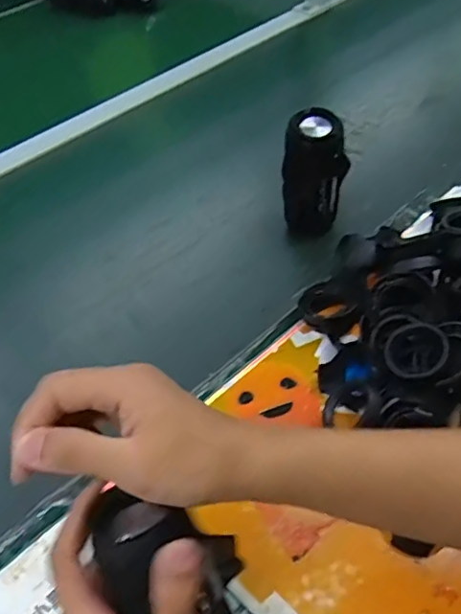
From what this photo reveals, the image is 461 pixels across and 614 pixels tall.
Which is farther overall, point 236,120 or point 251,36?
point 251,36

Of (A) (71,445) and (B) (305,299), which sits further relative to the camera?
(B) (305,299)

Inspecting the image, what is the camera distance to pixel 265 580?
1.564 ft

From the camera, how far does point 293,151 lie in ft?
2.235

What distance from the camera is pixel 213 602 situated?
38.6 centimetres

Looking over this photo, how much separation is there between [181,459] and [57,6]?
134.9 cm

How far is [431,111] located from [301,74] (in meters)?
0.410

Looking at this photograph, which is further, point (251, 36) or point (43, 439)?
point (251, 36)

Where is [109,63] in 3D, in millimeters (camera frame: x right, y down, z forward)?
(-289, -583, 1448)

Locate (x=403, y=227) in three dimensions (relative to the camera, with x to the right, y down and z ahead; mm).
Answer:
(214, -98, 734)

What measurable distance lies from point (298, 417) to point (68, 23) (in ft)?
3.966

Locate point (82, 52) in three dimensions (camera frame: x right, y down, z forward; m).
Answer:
(-0.351, -0.606, 1.438)

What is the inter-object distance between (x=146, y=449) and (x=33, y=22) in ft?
4.499

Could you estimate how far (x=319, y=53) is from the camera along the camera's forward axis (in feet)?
4.191

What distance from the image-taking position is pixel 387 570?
46.2 cm

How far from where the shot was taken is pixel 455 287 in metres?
0.591

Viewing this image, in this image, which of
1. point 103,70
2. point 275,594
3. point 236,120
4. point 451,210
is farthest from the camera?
point 103,70

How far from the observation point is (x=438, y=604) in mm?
446

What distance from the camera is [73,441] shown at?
32.2 cm

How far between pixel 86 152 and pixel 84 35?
44.0 cm

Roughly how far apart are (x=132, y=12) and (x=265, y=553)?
1.256 m

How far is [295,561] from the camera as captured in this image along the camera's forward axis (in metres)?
0.481

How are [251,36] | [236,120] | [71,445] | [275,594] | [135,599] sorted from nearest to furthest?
1. [71,445]
2. [135,599]
3. [275,594]
4. [236,120]
5. [251,36]
